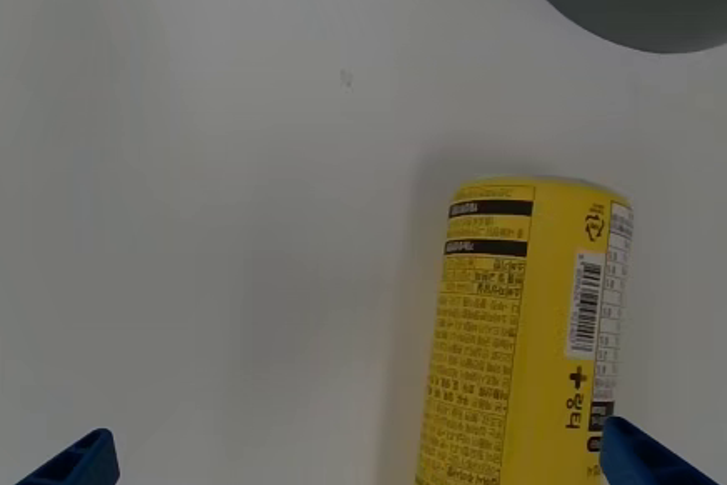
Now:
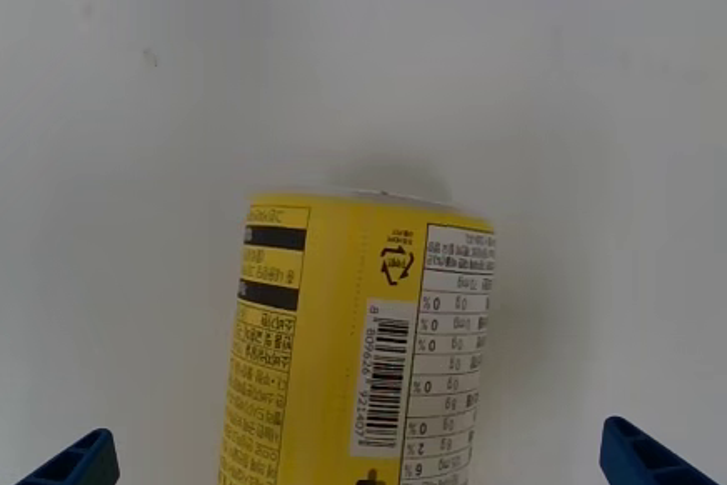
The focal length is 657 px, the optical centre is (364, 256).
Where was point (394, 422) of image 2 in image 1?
[592, 334]
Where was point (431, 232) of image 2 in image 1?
[613, 207]
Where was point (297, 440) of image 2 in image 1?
[528, 346]
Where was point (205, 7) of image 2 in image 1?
[384, 42]
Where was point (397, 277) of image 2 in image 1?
[595, 236]
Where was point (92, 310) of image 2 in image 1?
[293, 272]
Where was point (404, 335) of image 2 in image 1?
[598, 275]
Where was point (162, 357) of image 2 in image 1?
[349, 311]
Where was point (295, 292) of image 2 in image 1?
[525, 244]
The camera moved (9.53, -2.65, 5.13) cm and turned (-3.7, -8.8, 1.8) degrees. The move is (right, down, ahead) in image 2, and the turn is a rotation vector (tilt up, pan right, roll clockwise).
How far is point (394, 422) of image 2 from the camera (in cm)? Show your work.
Match in image 1: (592, 334)
Lens distortion: small
Without the rotation = (592, 334) rotated by (3.7, 8.8, -1.8) degrees = (713, 286)
Shift in x = 713 - 394 = 319 px
Pixels from centre = 713 - 364 = 349 px
Depth = (focal length * move right - pixels from centre * move ahead) / shift = (657 * 9.53 - 349 * 5.13) / 319 = (6261.21 - 1790.37) / 319 = 4470.84 / 319 = 14.0 cm
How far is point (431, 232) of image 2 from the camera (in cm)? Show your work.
Match in image 1: (613, 207)
Lens distortion: small
Without the rotation = (613, 207) rotated by (3.7, 8.8, -1.8) degrees = (737, 149)
Shift in x = 737 - 431 = 306 px
Pixels from centre = 737 - 364 = 373 px
Depth = (focal length * move right - pixels from centre * move ahead) / shift = (657 * 9.53 - 373 * 5.13) / 306 = (6261.21 - 1913.49) / 306 = 4347.72 / 306 = 14.2 cm
